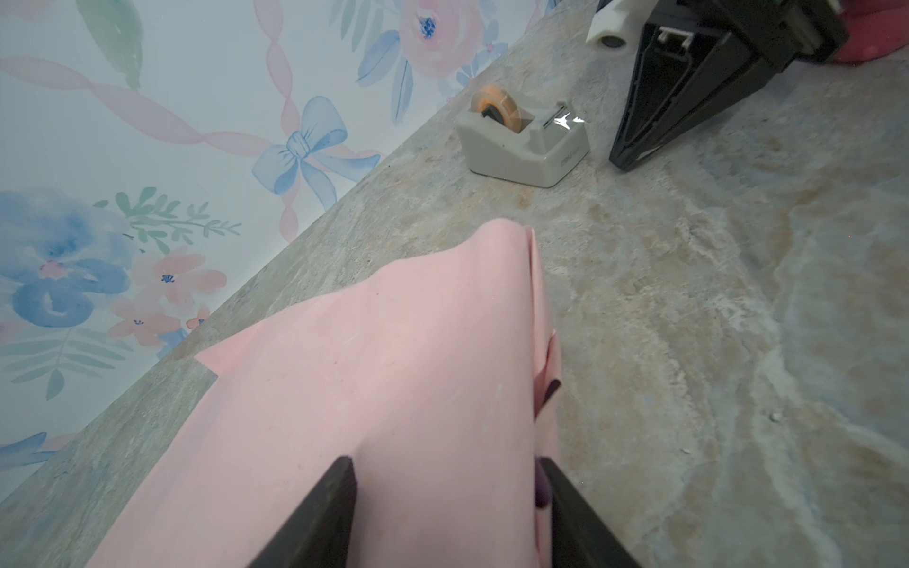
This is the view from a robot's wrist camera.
[request] Numbering them 1 and 2 from the left in this photo, which gets number 1, the grey tape dispenser or the paper-covered form?
1) the grey tape dispenser
2) the paper-covered form
[reply] 2)
[request] Suppose the gripper picks items starting from the bottom of the frame and working up. Which of the grey tape dispenser or the paper-covered form does it pick first?
1) the grey tape dispenser
2) the paper-covered form
[reply] 2)
[request] After trading the spots of the grey tape dispenser and the paper-covered form, which way would the grey tape dispenser have moved in the picture, left or right?
1) left
2) right
[reply] 1)
[request] If the lens is focused on the paper-covered form, should I tell the photographer to turn the focus farther or nearer to sharpen the grey tape dispenser?
1) nearer
2) farther
[reply] 2)
[request] Does the paper-covered form fall short of being as close to the camera as the grey tape dispenser?
1) yes
2) no
[reply] 2)
